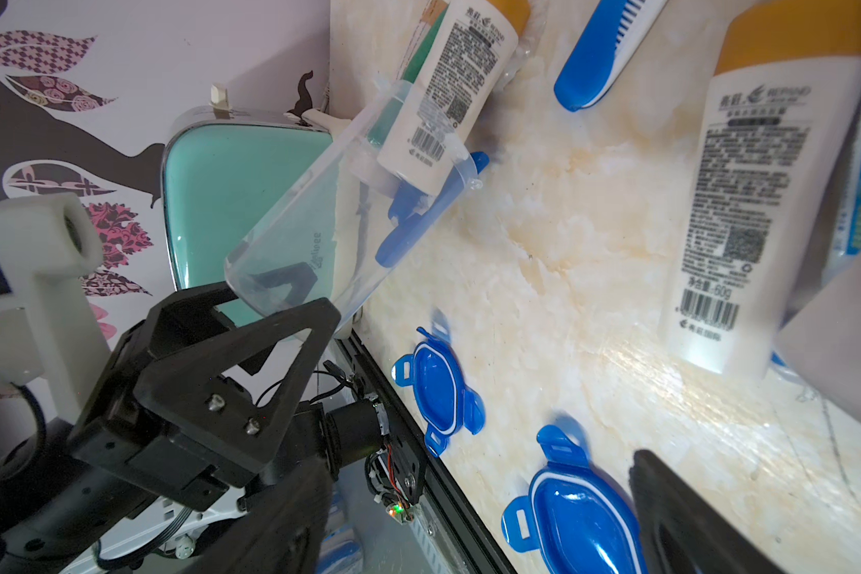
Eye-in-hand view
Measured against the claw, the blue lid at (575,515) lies right.
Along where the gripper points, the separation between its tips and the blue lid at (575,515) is 7.2cm.
